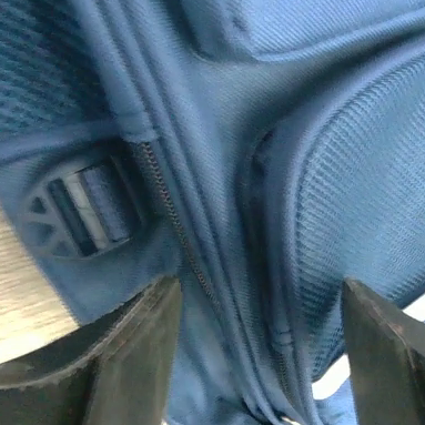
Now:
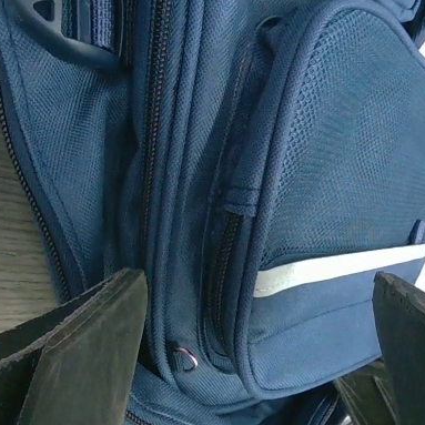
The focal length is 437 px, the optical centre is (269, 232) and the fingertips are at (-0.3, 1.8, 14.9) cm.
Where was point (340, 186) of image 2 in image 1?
[391, 245]
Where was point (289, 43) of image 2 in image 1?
[275, 169]
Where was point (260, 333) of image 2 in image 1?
[339, 415]
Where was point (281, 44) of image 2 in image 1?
[269, 169]
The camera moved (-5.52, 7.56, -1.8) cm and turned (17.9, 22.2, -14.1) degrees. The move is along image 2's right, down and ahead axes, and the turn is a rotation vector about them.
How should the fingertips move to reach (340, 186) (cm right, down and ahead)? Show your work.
Match in image 1: (391, 245)
Lens distortion: small
Without the rotation = (391, 245) rotated by (-17.9, -22.2, 14.1) degrees = (196, 395)
Parallax in y = 395 − 186 = 209 px
Pixels from centre = 395 − 232 = 163 px
Depth = (focal length × move down − pixels from centre × move ahead) / parallax = (437 × 7.56 − 163 × (-1.8)) / 209 = (3303.72 − (-293.4)) / 209 = 3597.12 / 209 = 17.2 cm
Right of the camera = (x − centre x) × depth / focal length = (340 − 269) × 17.2 / 437 = 2.8 cm
Down from the camera = (y − centre y) × depth / focal length = (186 − 232) × 17.2 / 437 = -1.8 cm
From the fingertips = (right, down, depth) − fingertips = (2.8, -1.8, 17.2) − (-0.3, 1.8, 14.9) = (3.1, -3.6, 2.3) cm
Would closing now pinch that exact spot? no
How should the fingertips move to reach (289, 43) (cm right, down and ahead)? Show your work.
Match in image 1: (275, 169)
Lens distortion: small
Without the rotation = (275, 169) rotated by (-17.9, -22.2, 14.1) degrees = (97, 289)
Parallax in y = 289 − 43 = 246 px
Pixels from centre = 289 − 232 = 57 px
Depth = (focal length × move down − pixels from centre × move ahead) / parallax = (437 × 7.56 − 57 × (-1.8)) / 246 = (3303.72 − (-102.6)) / 246 = 3406.32 / 246 = 13.8 cm
Right of the camera = (x − centre x) × depth / focal length = (289 − 269) × 13.8 / 437 = 0.6 cm
Down from the camera = (y − centre y) × depth / focal length = (43 − 232) × 13.8 / 437 = -6.0 cm
From the fingertips = (right, down, depth) − fingertips = (0.6, -6.0, 13.8) − (-0.3, 1.8, 14.9) = (0.9, -7.8, -1.1) cm
Would closing now pinch that exact spot? no
